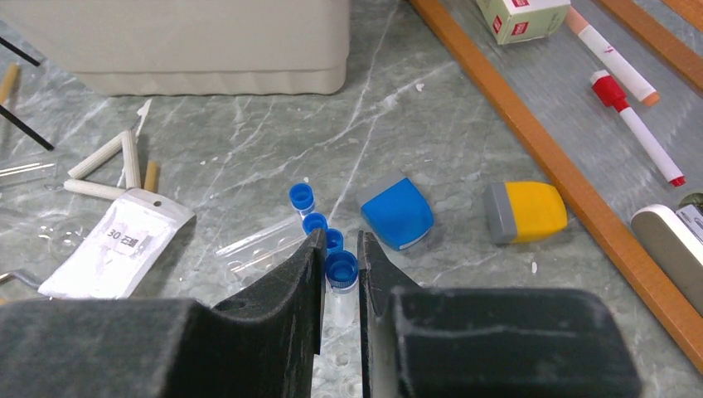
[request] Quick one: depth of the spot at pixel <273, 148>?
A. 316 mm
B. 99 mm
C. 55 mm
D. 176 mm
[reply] A
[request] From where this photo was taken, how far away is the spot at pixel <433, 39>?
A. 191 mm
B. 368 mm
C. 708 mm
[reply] B
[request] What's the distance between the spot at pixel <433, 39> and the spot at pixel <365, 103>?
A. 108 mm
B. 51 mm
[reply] A
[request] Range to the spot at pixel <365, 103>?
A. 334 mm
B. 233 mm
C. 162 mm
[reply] A
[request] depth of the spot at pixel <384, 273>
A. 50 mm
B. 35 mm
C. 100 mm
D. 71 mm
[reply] C
